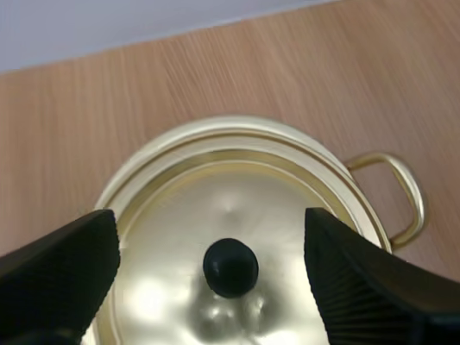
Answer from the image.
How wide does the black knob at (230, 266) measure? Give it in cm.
Looks like 2.5 cm.

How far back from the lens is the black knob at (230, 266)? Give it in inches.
About 5.9 in from the camera.

